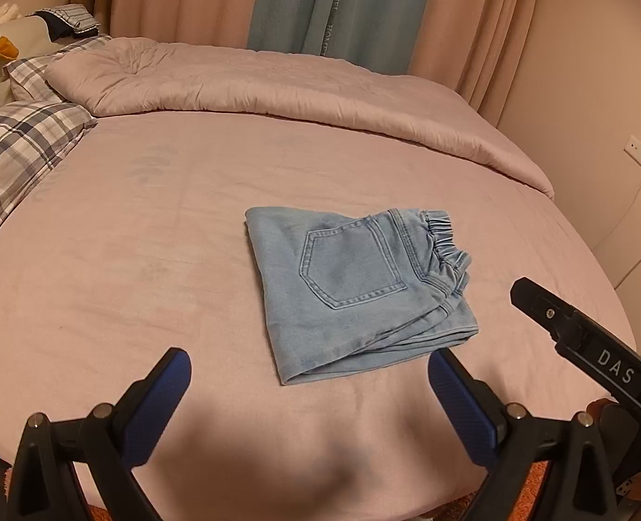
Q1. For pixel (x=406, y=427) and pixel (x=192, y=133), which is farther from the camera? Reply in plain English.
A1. Between pixel (x=406, y=427) and pixel (x=192, y=133), the greater distance from the camera belongs to pixel (x=192, y=133).

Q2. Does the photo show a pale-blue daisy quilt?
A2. No

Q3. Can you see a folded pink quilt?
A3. Yes

